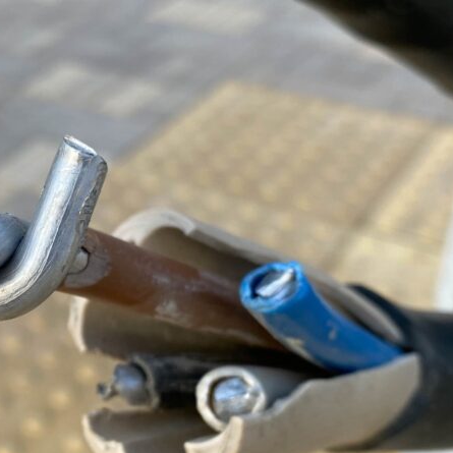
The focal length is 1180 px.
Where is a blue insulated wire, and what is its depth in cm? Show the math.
Position in the image: (308, 321)
Edges: (245, 277), (379, 364)
Size in pixels = sqrt((379 - 245)^2 + (364 - 277)^2) = 160 px
Actual size: about 3.7 cm
Distance = focal length * actual size / size in pixels = 1180 * 3.7 / 160 = 27.3 cm
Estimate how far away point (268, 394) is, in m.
0.276
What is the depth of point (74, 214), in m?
0.245
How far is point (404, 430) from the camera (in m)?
0.296
